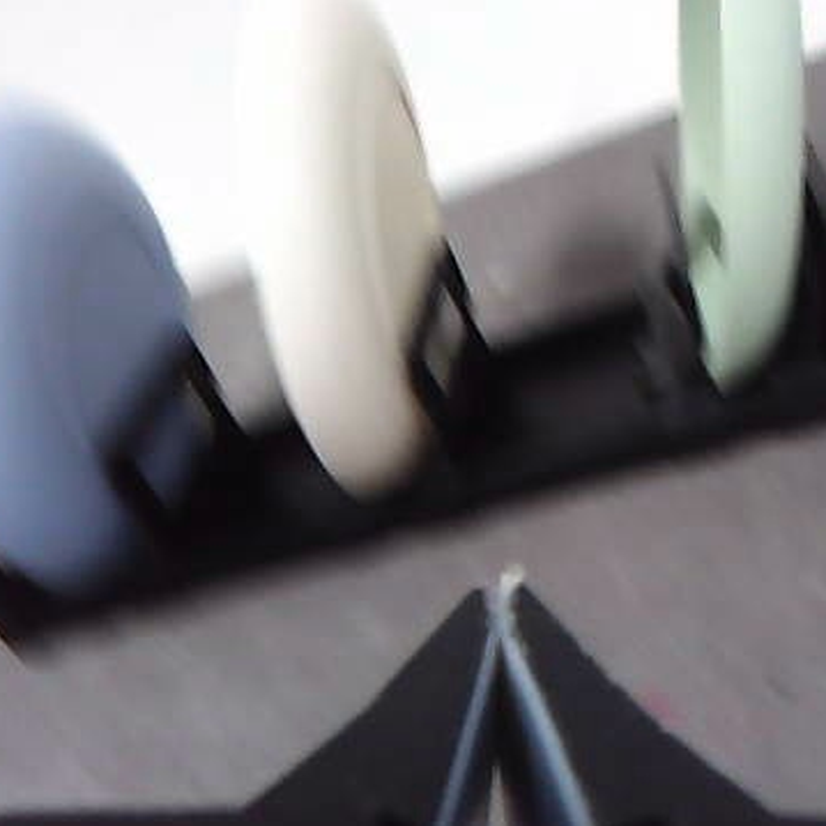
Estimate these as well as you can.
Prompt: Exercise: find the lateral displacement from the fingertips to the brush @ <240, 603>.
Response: There isn't a brush in this view.

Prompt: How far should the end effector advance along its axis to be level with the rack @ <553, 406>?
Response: 0.324 m

